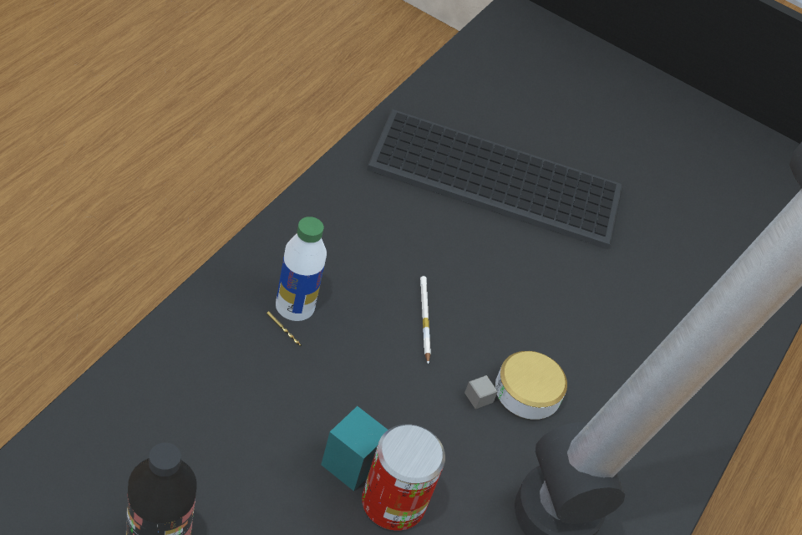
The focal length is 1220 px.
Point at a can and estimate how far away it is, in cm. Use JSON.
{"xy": [530, 384], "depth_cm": 148.9}
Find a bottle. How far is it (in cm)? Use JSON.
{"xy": [302, 271], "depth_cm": 145.8}
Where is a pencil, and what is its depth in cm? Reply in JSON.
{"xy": [425, 318], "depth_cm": 156.3}
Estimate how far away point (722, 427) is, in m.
1.547
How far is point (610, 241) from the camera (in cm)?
171.2
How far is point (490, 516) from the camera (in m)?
1.398
